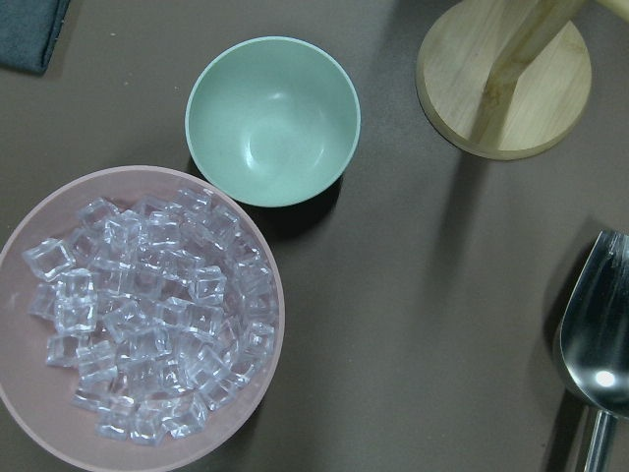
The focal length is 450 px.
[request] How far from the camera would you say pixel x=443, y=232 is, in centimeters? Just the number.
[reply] 39.0
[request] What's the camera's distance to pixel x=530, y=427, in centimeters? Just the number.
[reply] 36.9
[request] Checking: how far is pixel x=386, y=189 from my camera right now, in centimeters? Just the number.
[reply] 39.6
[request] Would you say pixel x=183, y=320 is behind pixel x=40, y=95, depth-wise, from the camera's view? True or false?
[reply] false
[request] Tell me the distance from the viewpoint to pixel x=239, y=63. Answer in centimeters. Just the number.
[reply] 36.6
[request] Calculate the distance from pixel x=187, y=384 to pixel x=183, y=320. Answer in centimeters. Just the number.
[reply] 4.7
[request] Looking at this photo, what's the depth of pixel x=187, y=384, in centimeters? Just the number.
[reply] 32.9
